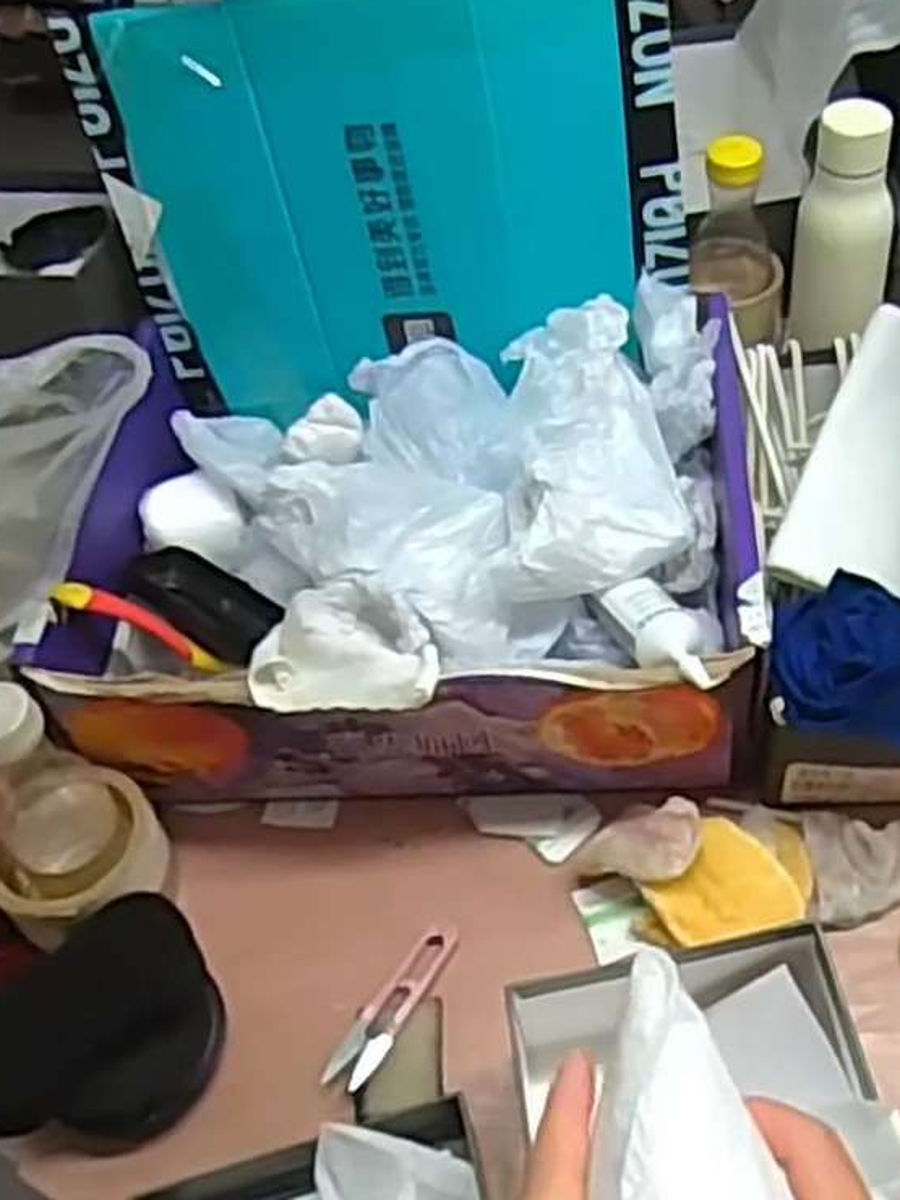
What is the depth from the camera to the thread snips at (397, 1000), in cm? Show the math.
Opposite edges: (450, 930), (346, 1091)
True size across the view ≈ 10.5 cm
Apparent size = √((450 − 346)² + (1091 − 930)²) = 192 px
Focal length ≈ 1230 px
Depth = focal length × true size / apparent size = 1230 × 10.5 / 192 = 67.3 cm
